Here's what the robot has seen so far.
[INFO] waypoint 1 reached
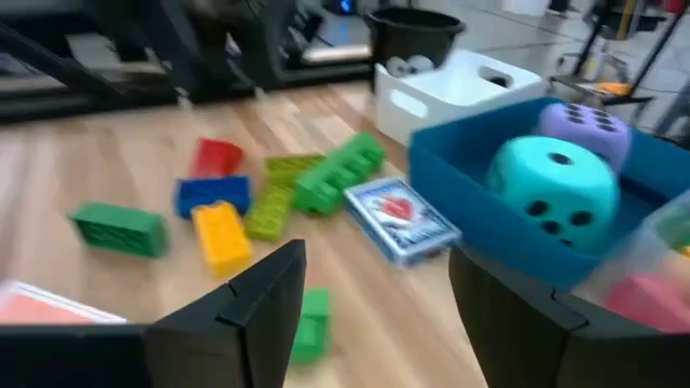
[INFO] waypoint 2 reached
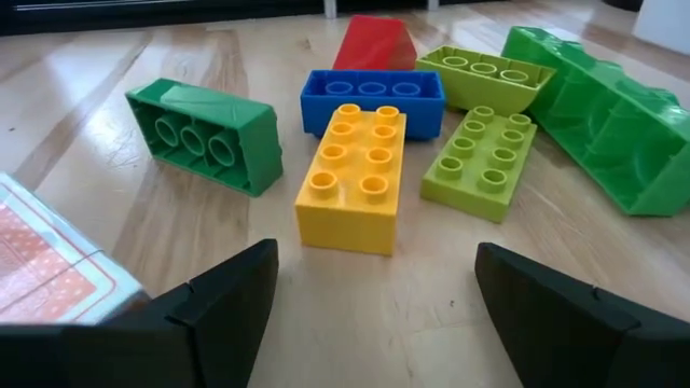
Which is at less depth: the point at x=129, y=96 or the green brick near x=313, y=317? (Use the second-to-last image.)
The green brick near x=313, y=317

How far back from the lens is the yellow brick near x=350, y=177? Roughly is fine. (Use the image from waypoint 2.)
11 centimetres

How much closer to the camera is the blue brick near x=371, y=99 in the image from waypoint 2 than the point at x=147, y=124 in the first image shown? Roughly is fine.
29 centimetres

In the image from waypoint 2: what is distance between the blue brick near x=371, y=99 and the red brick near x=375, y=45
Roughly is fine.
6 centimetres

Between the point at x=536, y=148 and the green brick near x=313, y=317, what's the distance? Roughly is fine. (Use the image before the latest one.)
23 centimetres

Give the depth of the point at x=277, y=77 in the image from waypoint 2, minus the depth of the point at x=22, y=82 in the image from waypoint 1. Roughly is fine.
-23 centimetres

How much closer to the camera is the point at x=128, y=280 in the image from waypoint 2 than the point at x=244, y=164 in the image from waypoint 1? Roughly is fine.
30 centimetres

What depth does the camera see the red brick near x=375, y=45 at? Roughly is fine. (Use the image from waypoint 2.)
19 centimetres

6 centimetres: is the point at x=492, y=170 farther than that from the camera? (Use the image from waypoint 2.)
Yes

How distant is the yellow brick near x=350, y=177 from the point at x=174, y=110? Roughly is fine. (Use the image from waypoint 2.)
7 centimetres

